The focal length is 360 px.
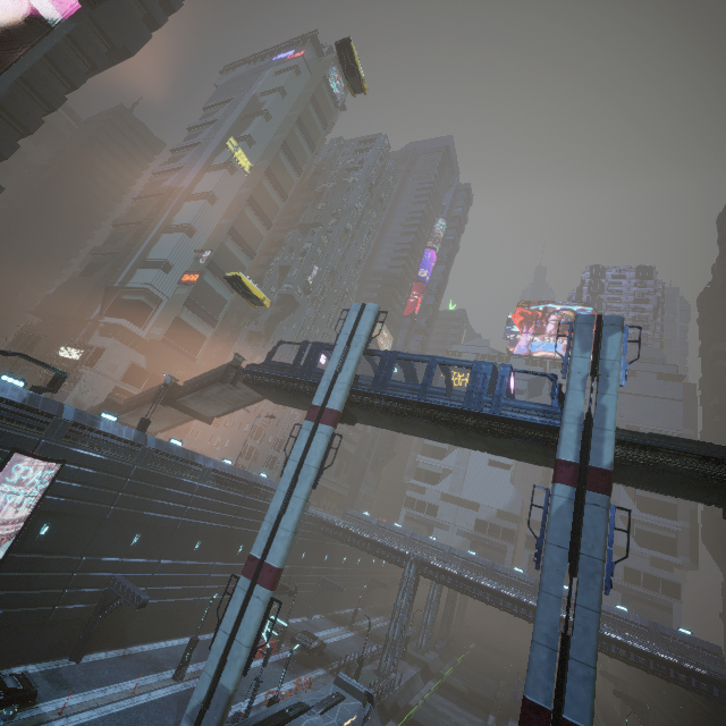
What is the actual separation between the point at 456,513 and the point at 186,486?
64.0 metres

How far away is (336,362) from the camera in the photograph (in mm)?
24188

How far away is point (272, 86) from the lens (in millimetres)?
59719

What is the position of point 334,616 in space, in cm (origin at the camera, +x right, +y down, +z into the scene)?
(-412, 3608, 5166)

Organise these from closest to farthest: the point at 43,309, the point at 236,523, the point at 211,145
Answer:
the point at 236,523, the point at 43,309, the point at 211,145

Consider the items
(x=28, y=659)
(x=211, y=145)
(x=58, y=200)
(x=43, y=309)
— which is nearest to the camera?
(x=28, y=659)

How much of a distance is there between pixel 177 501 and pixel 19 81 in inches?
1386

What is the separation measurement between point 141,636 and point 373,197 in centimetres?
7906

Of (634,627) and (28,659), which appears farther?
(634,627)

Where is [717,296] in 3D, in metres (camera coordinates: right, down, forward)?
(76.72, -14.36, 78.56)

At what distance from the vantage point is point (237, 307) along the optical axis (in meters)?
69.1

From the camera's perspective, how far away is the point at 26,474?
20141 mm

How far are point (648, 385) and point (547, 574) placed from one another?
80.6 metres

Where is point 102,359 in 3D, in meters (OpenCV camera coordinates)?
(-28.96, -0.44, 40.38)

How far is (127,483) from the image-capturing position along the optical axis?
2498 cm

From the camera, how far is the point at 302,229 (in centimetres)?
7306

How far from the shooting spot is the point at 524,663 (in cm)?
6550

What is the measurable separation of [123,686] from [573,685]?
2569cm

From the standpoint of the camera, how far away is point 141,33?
3491cm

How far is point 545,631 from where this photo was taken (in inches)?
549

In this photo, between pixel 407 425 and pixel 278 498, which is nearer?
pixel 278 498

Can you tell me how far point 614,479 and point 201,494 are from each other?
29.6 meters

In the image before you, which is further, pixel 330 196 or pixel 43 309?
pixel 330 196
